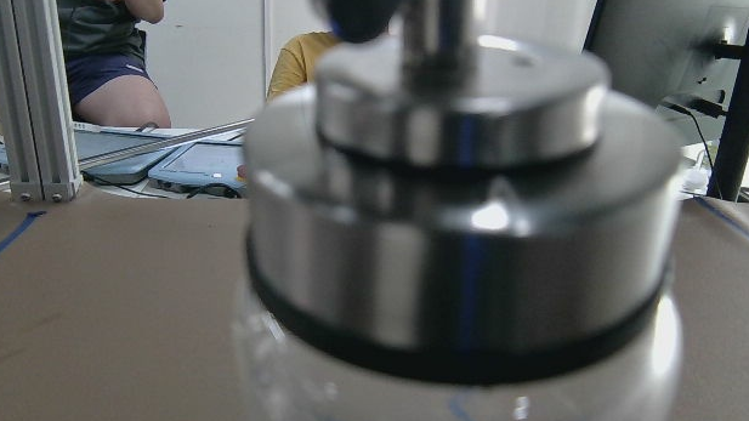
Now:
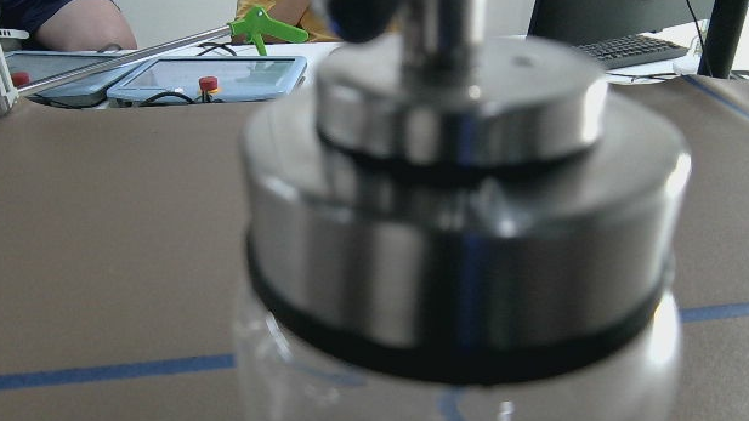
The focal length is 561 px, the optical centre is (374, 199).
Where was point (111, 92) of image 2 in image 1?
[152, 173]
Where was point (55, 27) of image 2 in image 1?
[96, 102]
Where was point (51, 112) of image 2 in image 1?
[111, 198]
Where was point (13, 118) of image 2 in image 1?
[77, 203]
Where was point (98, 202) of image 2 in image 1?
[163, 295]
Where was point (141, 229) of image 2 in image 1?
[205, 327]
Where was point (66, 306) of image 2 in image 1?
[143, 402]
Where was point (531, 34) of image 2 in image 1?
hidden
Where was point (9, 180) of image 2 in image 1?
[77, 267]
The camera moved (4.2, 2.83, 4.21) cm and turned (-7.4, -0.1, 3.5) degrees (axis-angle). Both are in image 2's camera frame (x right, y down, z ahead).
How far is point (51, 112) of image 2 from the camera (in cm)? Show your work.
Match in image 1: (111, 198)
Lens distortion: small
Corrected for the turn = (111, 198) rotated by (7.4, 0.1, -3.5) degrees = (109, 141)
Disparity in x = 109 - 51 = 58 px
Pixels from centre = 109 - 374 = -265 px
Depth = (focal length * move right - pixels from centre * move ahead) / disparity = (561 * 4.2 - (-265) * 4.21) / 58 = (2356.2 - (-1115.65)) / 58 = 3471.85 / 58 = 59.9 cm
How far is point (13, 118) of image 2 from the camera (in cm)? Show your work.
Match in image 1: (77, 203)
Lens distortion: small
Corrected for the turn = (77, 203) rotated by (7.4, 0.1, -3.5) degrees = (75, 149)
Disparity in x = 75 - 13 = 62 px
Pixels from centre = 75 - 374 = -299 px
Depth = (focal length * move right - pixels from centre * move ahead) / disparity = (561 * 4.2 - (-299) * 4.21) / 62 = (2356.2 - (-1258.79)) / 62 = 3614.99 / 62 = 58.3 cm
